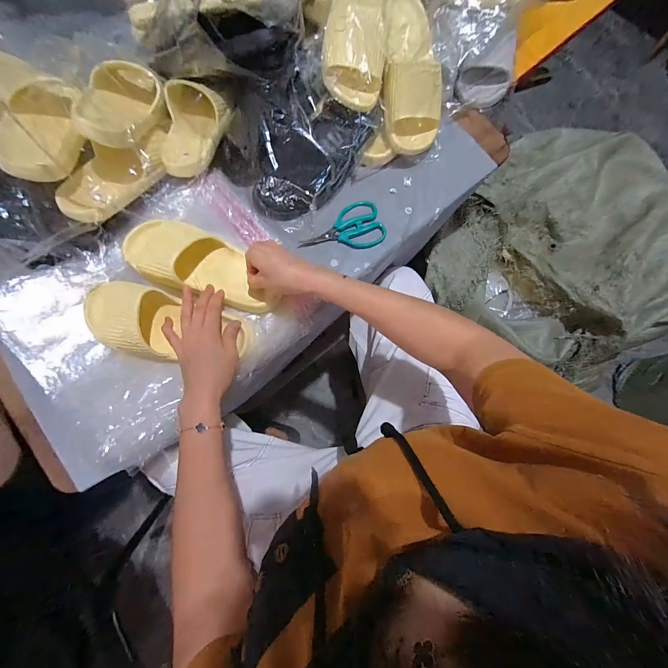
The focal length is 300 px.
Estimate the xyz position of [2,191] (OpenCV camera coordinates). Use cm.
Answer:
(-49.5, -21.3, 45.5)

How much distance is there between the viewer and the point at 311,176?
0.500 meters

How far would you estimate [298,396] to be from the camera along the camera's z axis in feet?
3.748

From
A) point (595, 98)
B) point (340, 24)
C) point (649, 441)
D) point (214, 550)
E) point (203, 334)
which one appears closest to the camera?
point (649, 441)

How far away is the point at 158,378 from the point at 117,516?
0.603 metres

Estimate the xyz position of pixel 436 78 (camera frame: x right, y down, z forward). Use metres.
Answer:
(0.172, -0.429, 0.511)

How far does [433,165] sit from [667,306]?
0.643 metres

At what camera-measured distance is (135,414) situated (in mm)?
446

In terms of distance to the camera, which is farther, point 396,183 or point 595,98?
point 595,98

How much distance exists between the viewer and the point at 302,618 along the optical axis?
0.658ft

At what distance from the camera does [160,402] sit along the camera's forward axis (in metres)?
0.454

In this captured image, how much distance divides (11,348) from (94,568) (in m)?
0.568

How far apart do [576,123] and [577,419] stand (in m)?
2.062

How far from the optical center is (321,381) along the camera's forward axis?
1165mm

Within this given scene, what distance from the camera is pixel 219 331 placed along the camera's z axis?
17.57 inches

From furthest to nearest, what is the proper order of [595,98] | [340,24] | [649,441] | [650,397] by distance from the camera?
[595,98] > [650,397] > [340,24] > [649,441]

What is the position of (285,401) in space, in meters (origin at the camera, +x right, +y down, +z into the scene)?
(-0.180, 0.247, 1.124)

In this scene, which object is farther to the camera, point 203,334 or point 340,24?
point 340,24

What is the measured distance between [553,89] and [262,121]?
1.812 metres

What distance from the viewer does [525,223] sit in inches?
31.60

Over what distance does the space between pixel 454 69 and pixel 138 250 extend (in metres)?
0.625

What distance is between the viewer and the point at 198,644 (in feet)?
0.964

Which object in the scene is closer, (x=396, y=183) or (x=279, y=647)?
(x=279, y=647)
